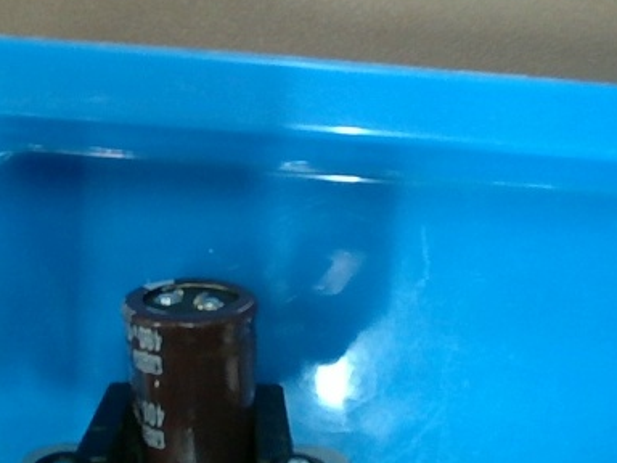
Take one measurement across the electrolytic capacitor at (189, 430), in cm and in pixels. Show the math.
True size: about 2.4 cm
Edge pixels: (140, 430), (253, 430)
Apparent size = 253 - 140 = 113 px
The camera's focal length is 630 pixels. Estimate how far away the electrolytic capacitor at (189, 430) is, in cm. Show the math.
Distance = focal length * true size / apparent size = 630 * 2.4 / 113 = 13.4 cm
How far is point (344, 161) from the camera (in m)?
0.139
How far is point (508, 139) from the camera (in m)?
0.117
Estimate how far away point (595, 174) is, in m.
0.133
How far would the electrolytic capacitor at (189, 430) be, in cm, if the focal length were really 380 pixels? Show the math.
Distance = focal length * true size / apparent size = 380 * 2.4 / 113 = 8.1 cm
